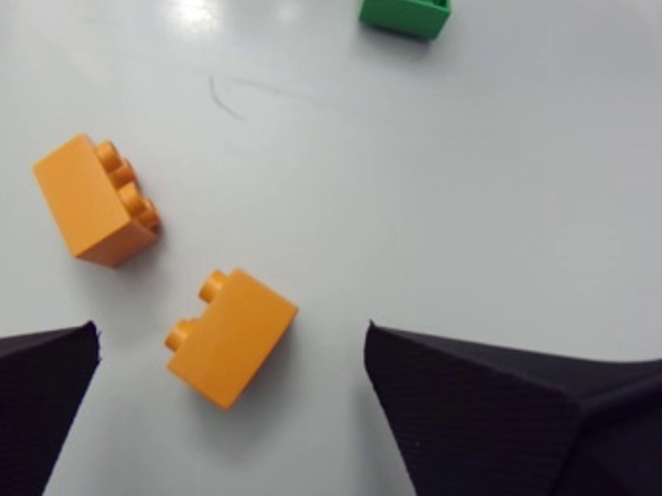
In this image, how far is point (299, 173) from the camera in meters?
0.144

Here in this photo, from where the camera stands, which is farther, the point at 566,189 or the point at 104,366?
the point at 566,189

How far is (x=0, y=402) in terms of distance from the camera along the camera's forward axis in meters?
0.053

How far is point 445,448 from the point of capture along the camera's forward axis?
76 millimetres

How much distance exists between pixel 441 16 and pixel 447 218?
0.236 feet

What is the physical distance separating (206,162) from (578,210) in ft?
0.480

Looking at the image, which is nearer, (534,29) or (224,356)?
(224,356)

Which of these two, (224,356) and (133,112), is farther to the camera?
(133,112)

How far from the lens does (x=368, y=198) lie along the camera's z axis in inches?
5.75

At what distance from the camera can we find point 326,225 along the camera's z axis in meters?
0.143

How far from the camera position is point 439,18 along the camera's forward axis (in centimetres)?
14.0

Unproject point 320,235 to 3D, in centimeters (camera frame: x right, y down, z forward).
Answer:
(-0.3, -0.4, 14.2)

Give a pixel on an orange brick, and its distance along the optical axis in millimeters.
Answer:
(231,337), 97 millimeters

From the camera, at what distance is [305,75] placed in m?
0.149

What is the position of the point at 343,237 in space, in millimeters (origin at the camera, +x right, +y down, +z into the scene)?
(4, -3, 143)

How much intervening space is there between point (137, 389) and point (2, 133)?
112 mm

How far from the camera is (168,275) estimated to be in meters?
0.133

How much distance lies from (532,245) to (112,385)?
6.15 inches
